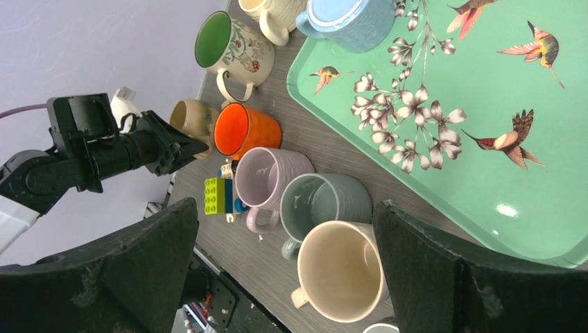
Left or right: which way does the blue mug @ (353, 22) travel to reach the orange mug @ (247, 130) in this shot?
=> Left
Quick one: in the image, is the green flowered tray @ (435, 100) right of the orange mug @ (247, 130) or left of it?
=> Right
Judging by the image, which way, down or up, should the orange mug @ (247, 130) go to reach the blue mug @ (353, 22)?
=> Up
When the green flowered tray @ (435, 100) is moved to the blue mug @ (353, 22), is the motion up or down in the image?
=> Up
